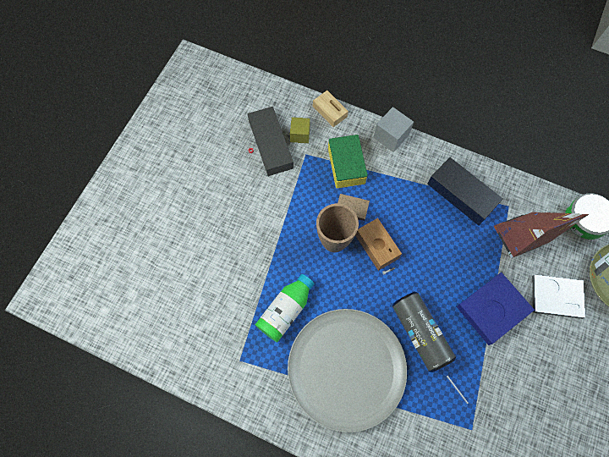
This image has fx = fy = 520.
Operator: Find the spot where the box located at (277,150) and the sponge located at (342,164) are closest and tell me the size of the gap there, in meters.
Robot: 0.076
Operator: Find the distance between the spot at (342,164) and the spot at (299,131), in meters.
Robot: 0.112
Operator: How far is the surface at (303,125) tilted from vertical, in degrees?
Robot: 90
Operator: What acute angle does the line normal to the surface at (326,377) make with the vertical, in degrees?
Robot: 0
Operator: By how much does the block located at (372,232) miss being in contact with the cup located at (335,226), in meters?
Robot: 0.012
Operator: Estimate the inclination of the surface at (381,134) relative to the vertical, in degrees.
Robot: 1
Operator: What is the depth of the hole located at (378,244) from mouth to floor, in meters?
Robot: 0.009
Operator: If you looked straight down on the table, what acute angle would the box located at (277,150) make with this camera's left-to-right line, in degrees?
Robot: 71
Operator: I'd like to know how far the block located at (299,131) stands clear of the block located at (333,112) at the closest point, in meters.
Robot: 0.038
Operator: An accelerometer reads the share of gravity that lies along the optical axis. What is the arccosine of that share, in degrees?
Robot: 20
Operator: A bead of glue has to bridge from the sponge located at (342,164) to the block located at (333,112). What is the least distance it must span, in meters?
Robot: 0.046
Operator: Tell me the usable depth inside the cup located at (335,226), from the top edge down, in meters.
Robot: 0.095
